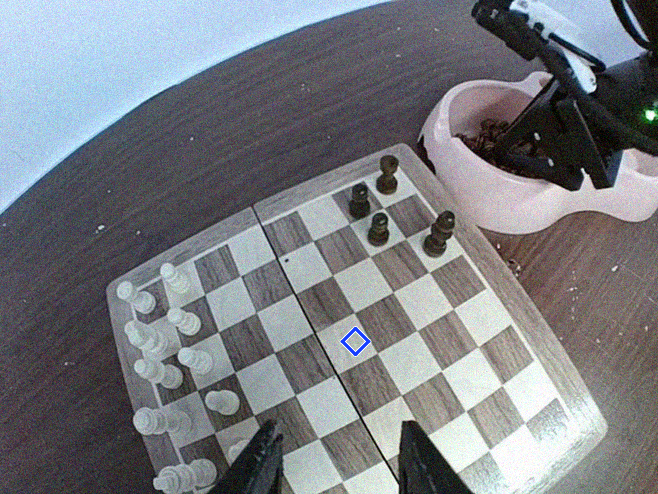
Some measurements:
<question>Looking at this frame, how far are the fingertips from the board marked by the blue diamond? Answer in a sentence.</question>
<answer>That's about 12.3 centimetres.</answer>
